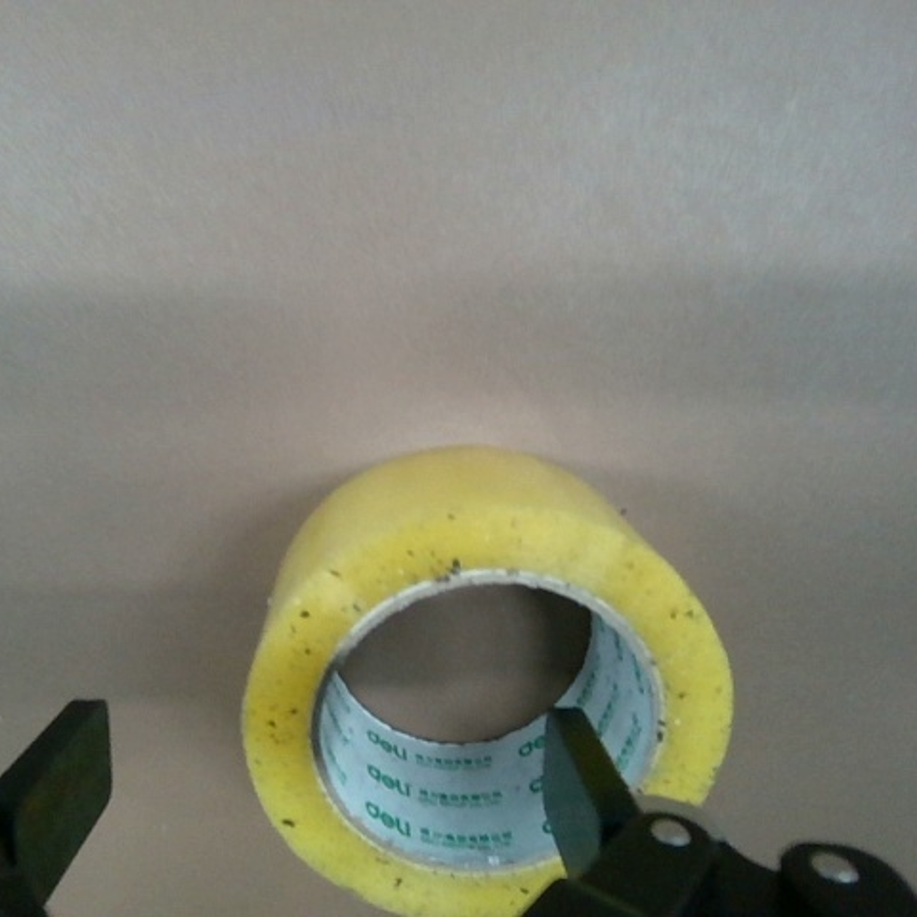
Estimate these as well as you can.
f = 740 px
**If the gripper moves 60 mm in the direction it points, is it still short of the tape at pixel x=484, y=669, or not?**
No

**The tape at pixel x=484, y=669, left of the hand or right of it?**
Right

